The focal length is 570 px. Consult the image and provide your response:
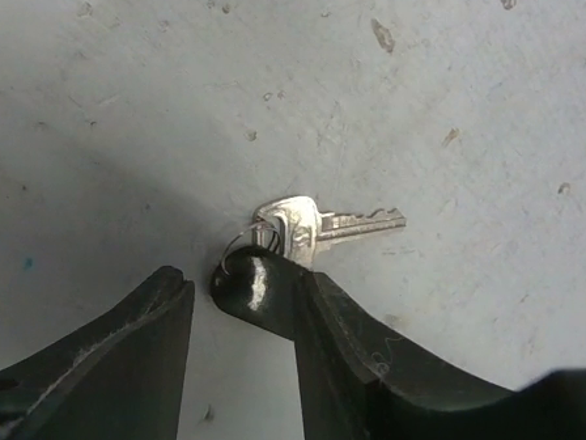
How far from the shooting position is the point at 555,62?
7.46 inches

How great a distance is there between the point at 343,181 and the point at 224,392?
75mm

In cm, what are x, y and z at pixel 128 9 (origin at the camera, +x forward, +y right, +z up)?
(12.4, -3.7, 4.7)

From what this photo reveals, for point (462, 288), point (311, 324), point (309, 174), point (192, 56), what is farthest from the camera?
point (462, 288)

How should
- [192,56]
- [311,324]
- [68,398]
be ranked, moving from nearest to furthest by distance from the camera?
1. [68,398]
2. [311,324]
3. [192,56]

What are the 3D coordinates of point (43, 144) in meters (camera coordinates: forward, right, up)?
(0.126, -0.057, 0.017)

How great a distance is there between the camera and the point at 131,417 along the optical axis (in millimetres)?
75

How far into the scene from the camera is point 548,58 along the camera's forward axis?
0.615 feet

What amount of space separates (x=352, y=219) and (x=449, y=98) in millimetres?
47

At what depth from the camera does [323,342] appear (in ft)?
0.310

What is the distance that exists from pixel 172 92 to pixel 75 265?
50 mm

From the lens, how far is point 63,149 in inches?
5.05

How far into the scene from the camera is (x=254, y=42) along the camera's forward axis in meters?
0.140

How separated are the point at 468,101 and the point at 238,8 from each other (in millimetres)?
82

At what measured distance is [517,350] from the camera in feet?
0.788

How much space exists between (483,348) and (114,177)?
0.163 metres

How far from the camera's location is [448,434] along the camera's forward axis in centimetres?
4.3

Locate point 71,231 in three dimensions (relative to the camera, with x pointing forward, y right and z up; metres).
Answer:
(0.136, -0.055, -0.003)

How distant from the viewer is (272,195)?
6.26 inches

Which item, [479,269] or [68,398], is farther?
[479,269]

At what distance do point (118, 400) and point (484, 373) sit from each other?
197mm

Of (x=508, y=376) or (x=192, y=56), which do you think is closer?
(x=192, y=56)

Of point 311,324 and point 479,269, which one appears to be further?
point 479,269
